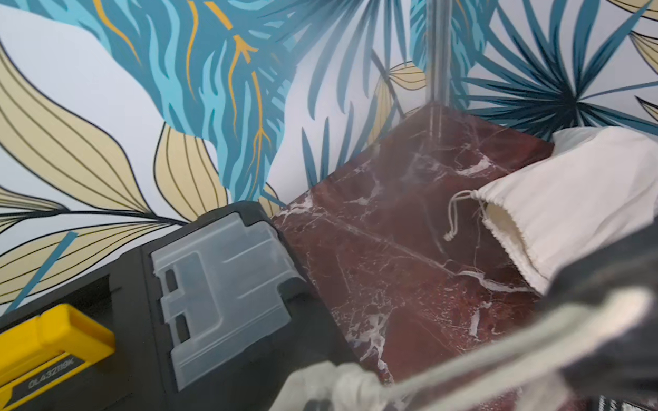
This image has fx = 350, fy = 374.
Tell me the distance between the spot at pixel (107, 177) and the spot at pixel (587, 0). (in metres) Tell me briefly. roughly 0.695 m
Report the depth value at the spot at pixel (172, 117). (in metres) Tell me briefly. 0.455 m.
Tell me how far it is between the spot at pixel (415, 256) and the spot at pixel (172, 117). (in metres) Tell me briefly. About 0.361 m.
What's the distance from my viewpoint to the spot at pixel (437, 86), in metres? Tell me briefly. Its depth is about 0.778 m.
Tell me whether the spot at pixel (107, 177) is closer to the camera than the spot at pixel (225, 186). yes
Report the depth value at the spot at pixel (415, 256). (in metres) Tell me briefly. Approximately 0.490 m.
